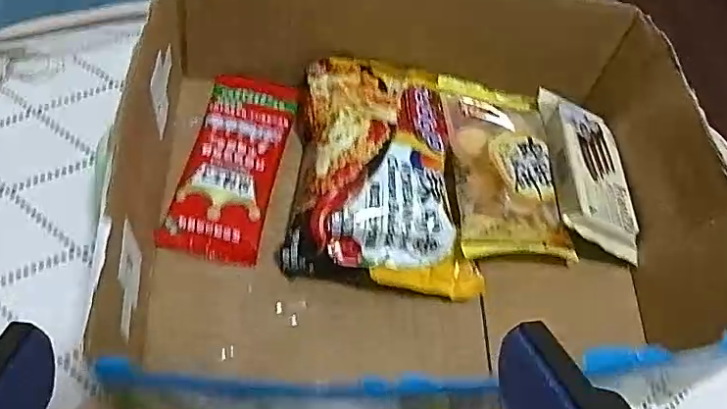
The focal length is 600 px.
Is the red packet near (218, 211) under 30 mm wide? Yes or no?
No

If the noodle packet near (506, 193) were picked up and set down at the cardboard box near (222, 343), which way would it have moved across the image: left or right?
left

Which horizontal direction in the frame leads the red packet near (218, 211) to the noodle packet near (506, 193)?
right

